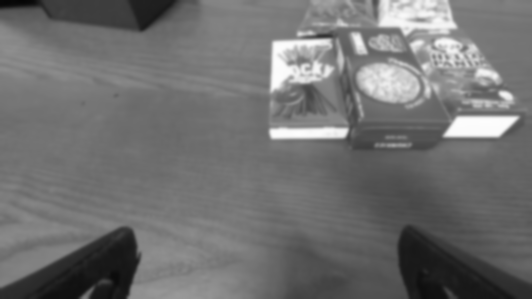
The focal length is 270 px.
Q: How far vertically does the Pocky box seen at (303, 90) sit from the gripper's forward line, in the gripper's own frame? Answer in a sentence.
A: Measured in the wrist cam image, the Pocky box seen at (303, 90)'s vertical distance from the end effector's aim line is 10 millimeters up.
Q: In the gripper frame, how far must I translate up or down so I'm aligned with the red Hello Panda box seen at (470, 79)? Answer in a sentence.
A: Looking through the wrist camera, the vertical separation between the gripper's forward line and the red Hello Panda box seen at (470, 79) is 24 millimeters up.
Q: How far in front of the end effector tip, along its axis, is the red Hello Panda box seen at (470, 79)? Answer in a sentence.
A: The forward offset of the red Hello Panda box seen at (470, 79) from the gripper's fingertips along the tool axis is 195 millimeters.
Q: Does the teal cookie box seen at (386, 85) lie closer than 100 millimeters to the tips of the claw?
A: No
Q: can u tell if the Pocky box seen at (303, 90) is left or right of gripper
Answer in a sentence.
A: For alignment with the Pocky box seen at (303, 90), the direction of travel is right.
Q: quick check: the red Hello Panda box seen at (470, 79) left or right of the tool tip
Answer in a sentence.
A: With the gripper as reference, the red Hello Panda box seen at (470, 79) sits to the right.
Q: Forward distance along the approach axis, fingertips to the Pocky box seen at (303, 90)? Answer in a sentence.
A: The Pocky box seen at (303, 90) lies ahead of the gripper tips, along the gripper axis, by 206 millimeters.
